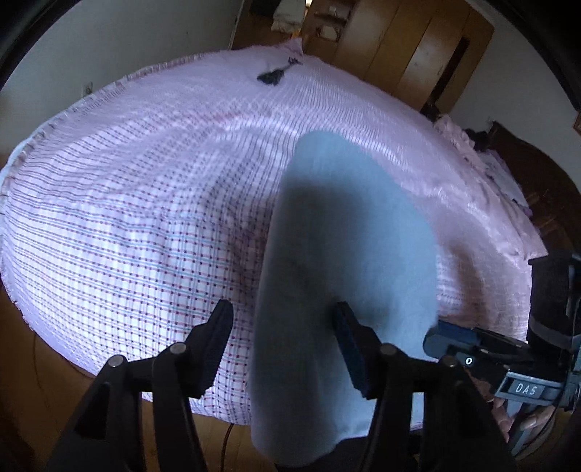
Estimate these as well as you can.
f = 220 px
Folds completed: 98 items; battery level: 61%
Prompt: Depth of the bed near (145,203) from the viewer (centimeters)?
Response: Depth: 15.3 cm.

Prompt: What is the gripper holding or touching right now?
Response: The gripper's dark fingers are at a grey-blue piece of fabric that lies over the edge of the bed.

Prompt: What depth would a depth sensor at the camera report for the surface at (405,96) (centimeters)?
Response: Approximately 185.3 cm.

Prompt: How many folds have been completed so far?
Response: 98 items have been folded so far.

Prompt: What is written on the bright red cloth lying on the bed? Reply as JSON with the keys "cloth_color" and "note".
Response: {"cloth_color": "grey-blue", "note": "The cloth on the bed is grey-blue, not bright red, and no writing can be seen on it."}

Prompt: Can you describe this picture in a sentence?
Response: Dark gripper fingers reach toward a grey-blue piece of fabric on a bed with a pale, patterned cover, with a wooden floor below and another black robotic part at the right.

